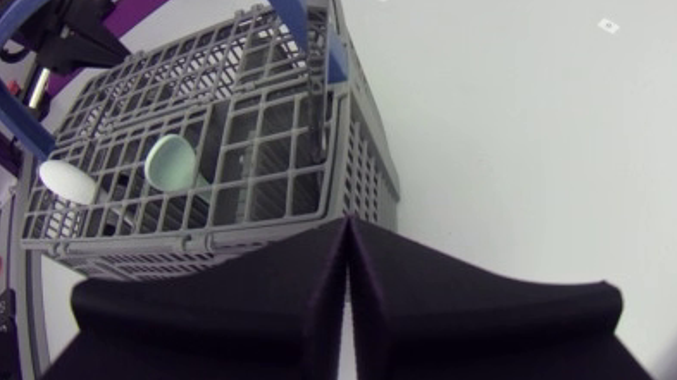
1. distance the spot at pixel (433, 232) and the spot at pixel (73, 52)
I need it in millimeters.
That's roughly 319 mm.
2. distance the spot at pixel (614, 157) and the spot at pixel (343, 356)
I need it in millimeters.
That's roughly 216 mm.
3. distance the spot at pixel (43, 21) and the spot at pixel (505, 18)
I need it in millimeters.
That's roughly 416 mm.
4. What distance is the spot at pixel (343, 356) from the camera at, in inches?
8.7 in from the camera.
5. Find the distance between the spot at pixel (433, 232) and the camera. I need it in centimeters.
24.3 cm from the camera.
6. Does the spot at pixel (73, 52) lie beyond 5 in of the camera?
yes
